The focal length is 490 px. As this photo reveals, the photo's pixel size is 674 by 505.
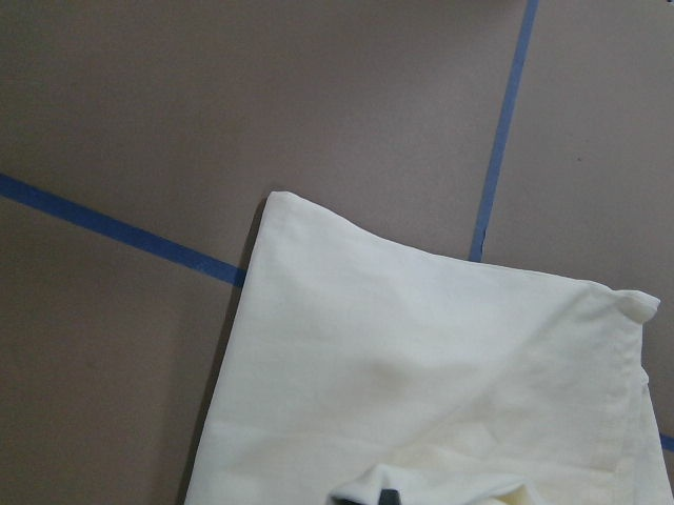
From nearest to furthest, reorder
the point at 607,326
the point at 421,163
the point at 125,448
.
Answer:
the point at 125,448 → the point at 421,163 → the point at 607,326

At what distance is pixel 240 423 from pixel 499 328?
178 millimetres

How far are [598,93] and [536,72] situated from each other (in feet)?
0.21

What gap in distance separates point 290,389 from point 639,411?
265mm

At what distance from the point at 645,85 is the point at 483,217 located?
23.0 centimetres

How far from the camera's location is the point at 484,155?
0.35 m

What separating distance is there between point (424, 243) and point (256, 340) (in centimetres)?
12.7

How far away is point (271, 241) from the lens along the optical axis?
0.28m

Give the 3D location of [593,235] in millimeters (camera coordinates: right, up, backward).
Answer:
(198, 16, -379)

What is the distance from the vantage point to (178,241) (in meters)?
0.27

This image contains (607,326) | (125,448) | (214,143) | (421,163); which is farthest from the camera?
(607,326)

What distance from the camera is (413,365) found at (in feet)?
0.99

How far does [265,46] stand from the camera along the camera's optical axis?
309 millimetres

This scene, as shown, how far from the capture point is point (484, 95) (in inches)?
14.40

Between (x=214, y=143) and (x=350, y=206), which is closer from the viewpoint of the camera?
(x=214, y=143)

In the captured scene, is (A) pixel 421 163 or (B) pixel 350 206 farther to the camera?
(A) pixel 421 163

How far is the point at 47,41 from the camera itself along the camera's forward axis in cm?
26.4

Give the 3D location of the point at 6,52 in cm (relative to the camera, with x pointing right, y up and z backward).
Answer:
(-17.4, 10.7, -25.5)

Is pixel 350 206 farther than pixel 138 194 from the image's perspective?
Yes

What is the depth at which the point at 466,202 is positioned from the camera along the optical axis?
341 millimetres

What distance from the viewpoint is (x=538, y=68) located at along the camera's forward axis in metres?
0.39

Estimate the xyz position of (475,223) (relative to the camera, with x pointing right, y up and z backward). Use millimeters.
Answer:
(96, 22, -341)

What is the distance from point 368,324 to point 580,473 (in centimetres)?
18.2
